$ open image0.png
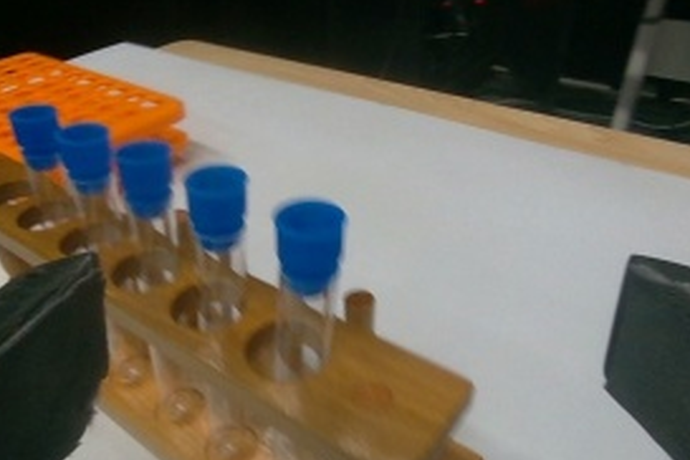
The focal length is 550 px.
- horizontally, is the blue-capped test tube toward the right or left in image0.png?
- Left
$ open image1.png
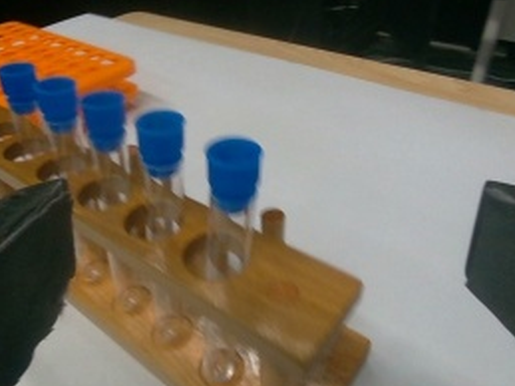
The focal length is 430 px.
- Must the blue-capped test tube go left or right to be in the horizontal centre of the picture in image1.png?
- Right
